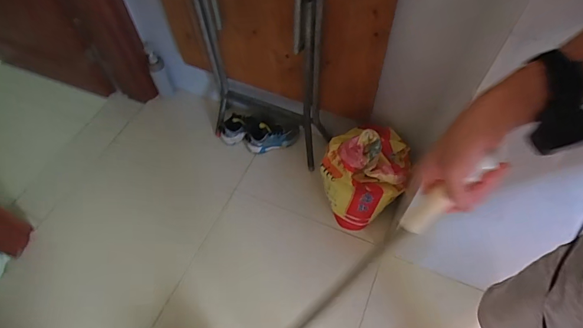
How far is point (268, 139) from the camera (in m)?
1.401
